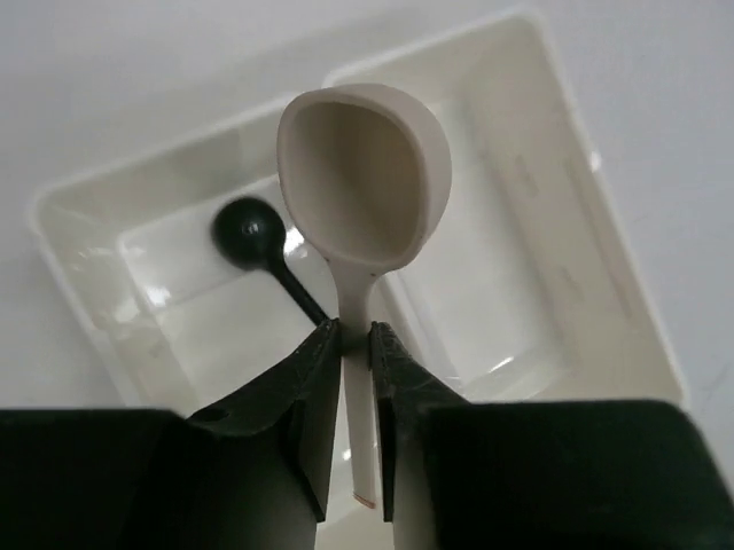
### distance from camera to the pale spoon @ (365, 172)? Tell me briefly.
Depth: 123 mm.

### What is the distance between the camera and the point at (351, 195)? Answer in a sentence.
The point at (351, 195) sits about 128 mm away.

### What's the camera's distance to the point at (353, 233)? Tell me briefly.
Maybe 129 mm.

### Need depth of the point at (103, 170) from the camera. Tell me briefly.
Close to 224 mm.

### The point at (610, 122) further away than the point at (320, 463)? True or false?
True

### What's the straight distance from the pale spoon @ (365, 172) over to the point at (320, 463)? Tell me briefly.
Just about 75 mm.

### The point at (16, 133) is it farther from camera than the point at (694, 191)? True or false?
False

